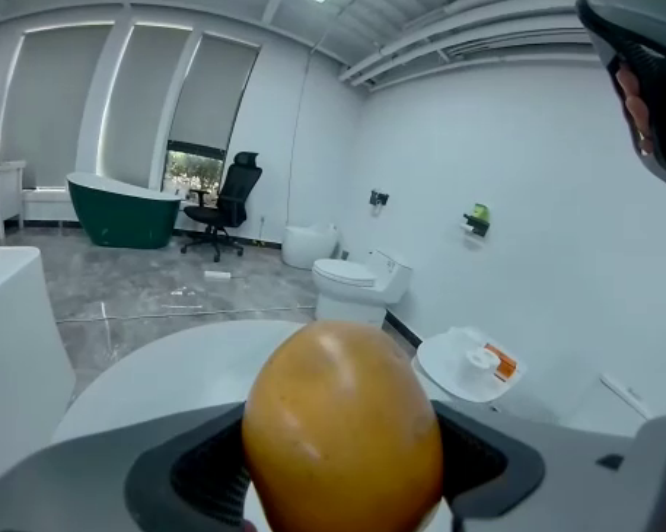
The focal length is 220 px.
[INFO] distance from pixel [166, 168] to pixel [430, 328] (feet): 11.0
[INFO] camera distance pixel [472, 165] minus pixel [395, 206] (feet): -2.1
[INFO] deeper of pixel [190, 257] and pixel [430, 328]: pixel [190, 257]
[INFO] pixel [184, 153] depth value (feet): 7.6
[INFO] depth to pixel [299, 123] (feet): 8.7
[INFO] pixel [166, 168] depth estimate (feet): 7.5
